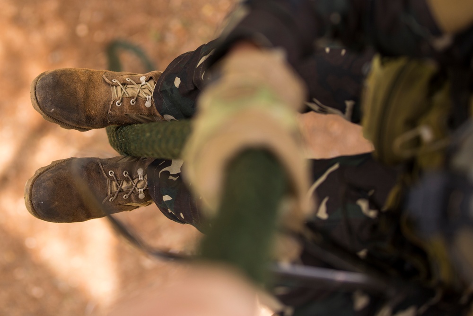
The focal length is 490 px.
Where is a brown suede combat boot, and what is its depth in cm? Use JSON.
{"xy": [95, 97], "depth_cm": 86.2}
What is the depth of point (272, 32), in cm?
48.1
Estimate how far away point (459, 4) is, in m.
0.489
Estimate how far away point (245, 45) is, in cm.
48.1
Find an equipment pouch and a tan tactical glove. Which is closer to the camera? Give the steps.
Equipment pouch: pixel (406, 111), depth ≈ 54.9 cm
Tan tactical glove: pixel (248, 124), depth ≈ 41.0 cm
Comparison: 41.0 < 54.9
Closer: tan tactical glove
